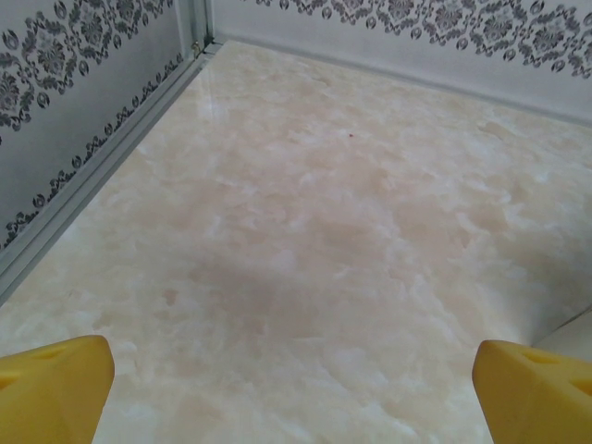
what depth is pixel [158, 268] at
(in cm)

Its depth is about 28.7 centimeters.

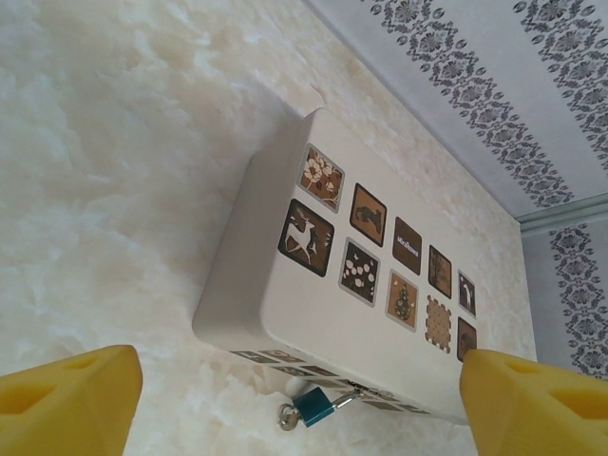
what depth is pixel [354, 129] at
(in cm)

Its depth is about 46.1 centimeters.

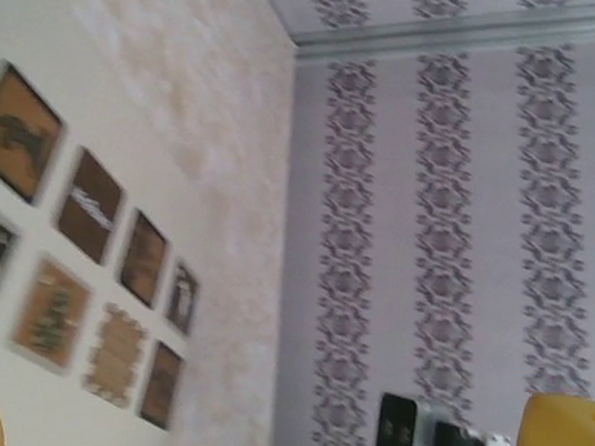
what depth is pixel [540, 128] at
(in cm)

Its depth is about 83.0 centimeters.

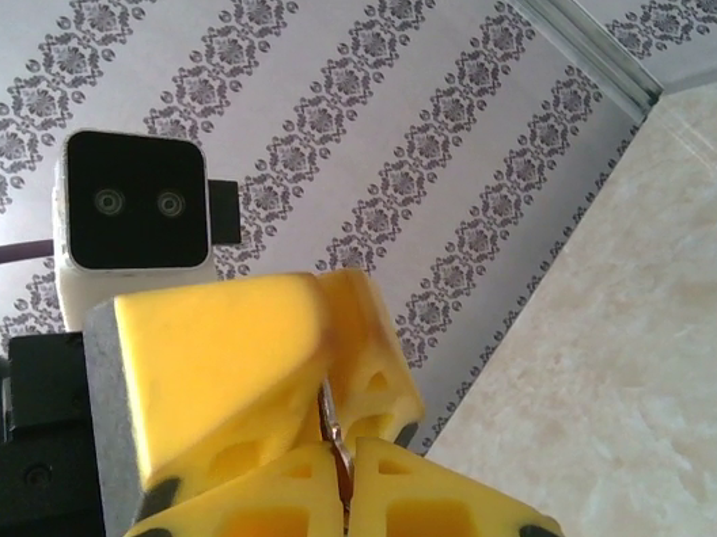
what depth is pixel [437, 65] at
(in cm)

Its depth is about 70.3 centimeters.

